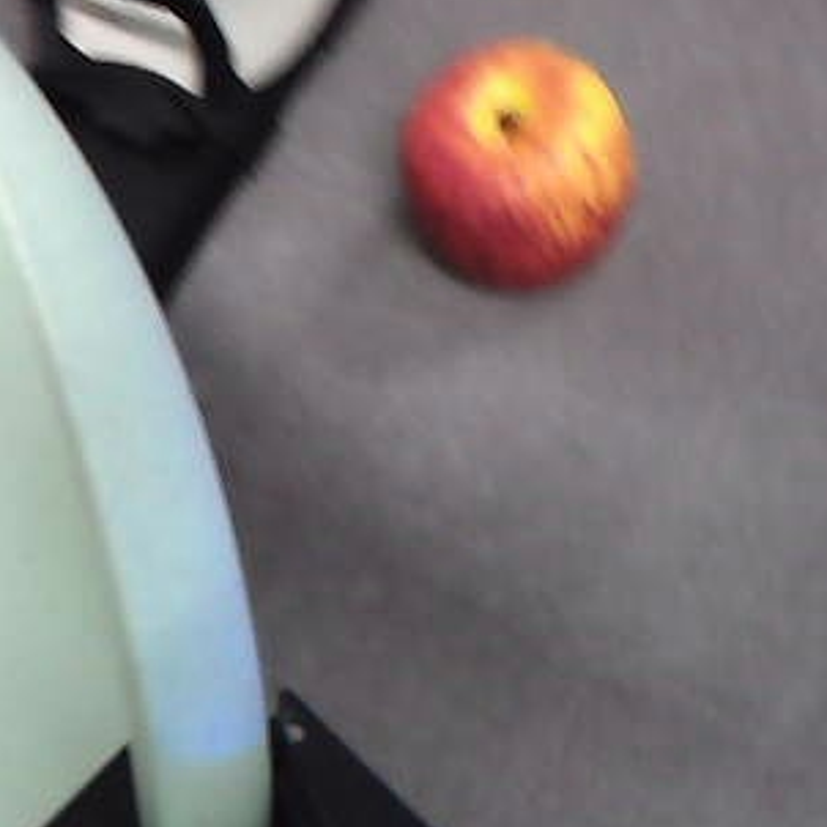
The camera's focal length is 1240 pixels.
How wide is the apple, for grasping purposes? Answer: 72 millimetres
